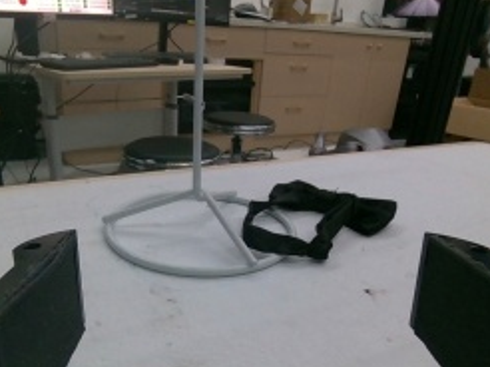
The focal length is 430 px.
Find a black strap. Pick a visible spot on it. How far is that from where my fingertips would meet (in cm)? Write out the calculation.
Where the fingertips would meet: pixel (242, 264), depth ≈ 11.4 cm
Black strap: pixel (355, 212), depth ≈ 33.7 cm
Ahead = object depth - fingertip depth = 33.7 - 11.4 = 22.3 cm
Right of the fingertips ≈ 10.7 cm
Down from the fingertips ≈ -2.5 cm
Distance = √(ahead² + right² + down²) = √(22.3² + 10.7² + (-2.5)²) = 24.9 cm
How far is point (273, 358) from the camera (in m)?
0.198
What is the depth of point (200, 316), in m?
0.224
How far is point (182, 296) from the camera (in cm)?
24.1
